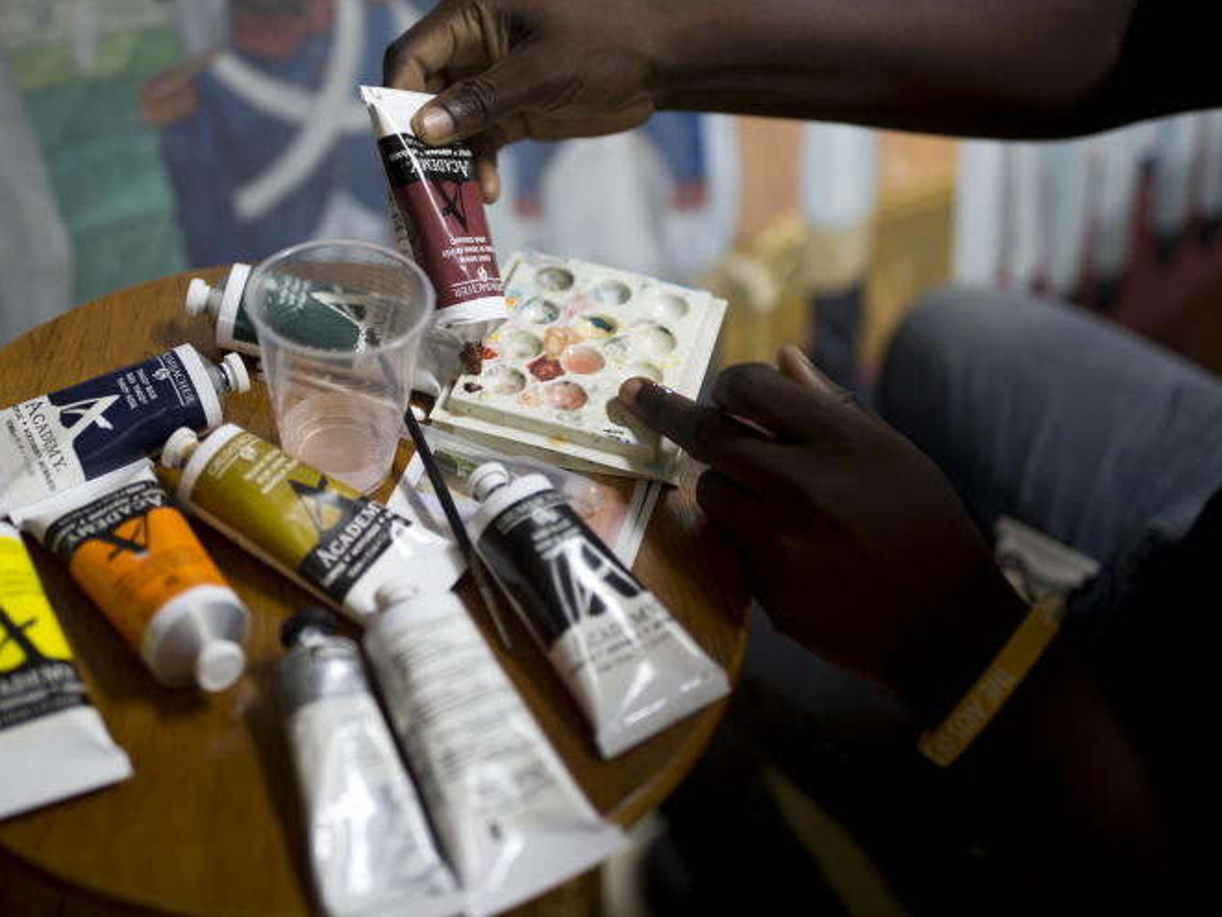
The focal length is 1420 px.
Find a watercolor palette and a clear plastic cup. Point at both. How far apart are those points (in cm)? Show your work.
Watercolor palette: at (584, 364), depth ≈ 56.3 cm
Clear plastic cup: at (339, 351), depth ≈ 54.4 cm
Difference in the image plane ≈ 9.5 cm
Depth difference = 56.3 - 54.4 = 1.9 cm
Straight-line distance = sqrt(difference in the image plane^2 + depth difference^2) = sqrt(9.5^2 + 1.9^2) = 9.7 cm
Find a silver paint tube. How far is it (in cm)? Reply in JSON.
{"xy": [589, 610], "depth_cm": 46.4}
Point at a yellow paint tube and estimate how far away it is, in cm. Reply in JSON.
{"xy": [4, 680], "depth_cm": 43.8}
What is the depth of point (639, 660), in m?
0.46
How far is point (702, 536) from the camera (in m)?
0.53
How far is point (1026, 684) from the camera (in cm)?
47.9
